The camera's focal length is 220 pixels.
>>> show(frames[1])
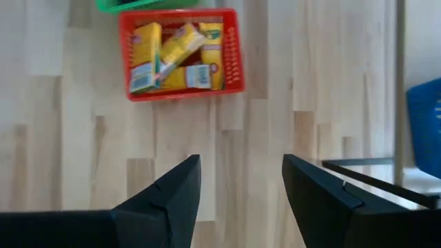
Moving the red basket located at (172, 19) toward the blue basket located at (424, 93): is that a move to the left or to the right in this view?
Right.

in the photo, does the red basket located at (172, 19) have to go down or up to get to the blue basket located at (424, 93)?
Down.

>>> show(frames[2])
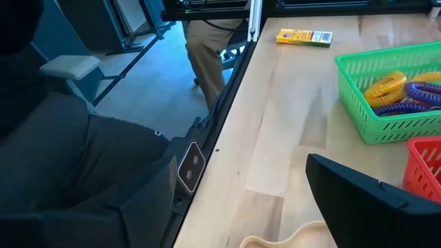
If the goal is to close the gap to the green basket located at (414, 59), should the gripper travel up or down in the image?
Up.

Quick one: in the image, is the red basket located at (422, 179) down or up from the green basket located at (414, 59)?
Down.

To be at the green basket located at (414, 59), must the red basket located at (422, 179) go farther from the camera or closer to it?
Farther.

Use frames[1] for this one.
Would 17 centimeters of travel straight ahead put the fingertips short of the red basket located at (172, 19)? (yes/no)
Yes.

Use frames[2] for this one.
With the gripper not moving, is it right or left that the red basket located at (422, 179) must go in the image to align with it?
Left.

